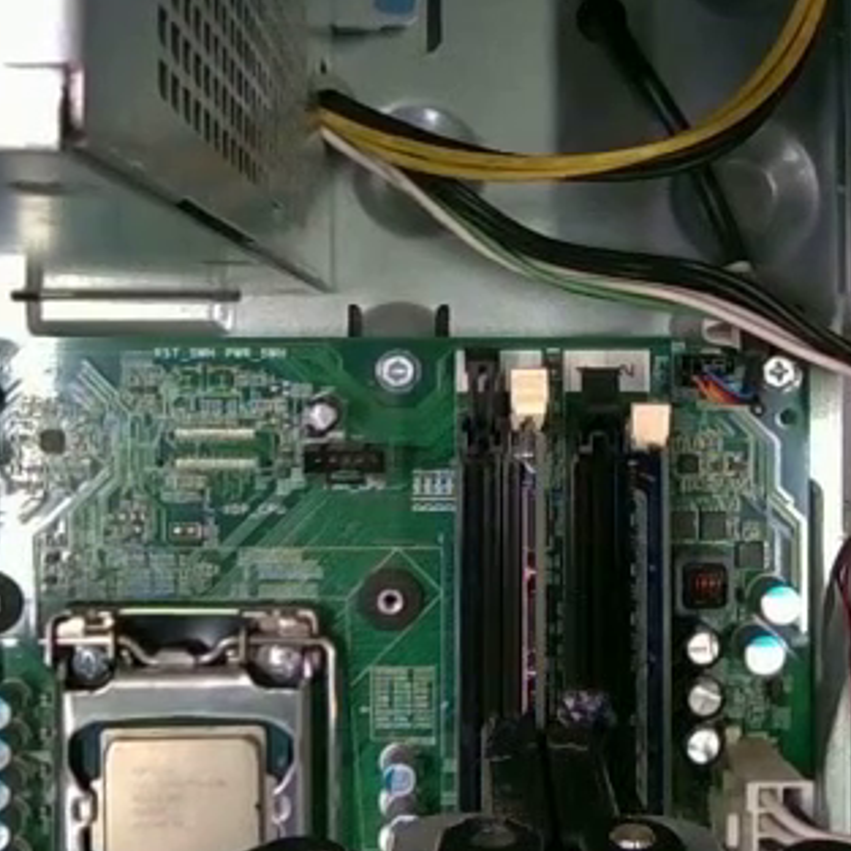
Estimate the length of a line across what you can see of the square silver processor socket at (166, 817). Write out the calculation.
Real span ≈ 3.0 cm
Edges: (99, 817), (265, 817)
Span in the image = 265 − 99 = 166 px
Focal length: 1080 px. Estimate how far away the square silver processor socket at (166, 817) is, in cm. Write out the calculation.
Distance = focal length × real span / span in the image = 1080 × 3.0 / 166 = 19.5 cm
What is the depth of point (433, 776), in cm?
20.3
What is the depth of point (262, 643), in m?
0.200
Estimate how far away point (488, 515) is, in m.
0.200
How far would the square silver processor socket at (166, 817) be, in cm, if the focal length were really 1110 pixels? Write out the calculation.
Distance = focal length × real span / span in the image = 1110 × 3.0 / 166 = 20.1 cm
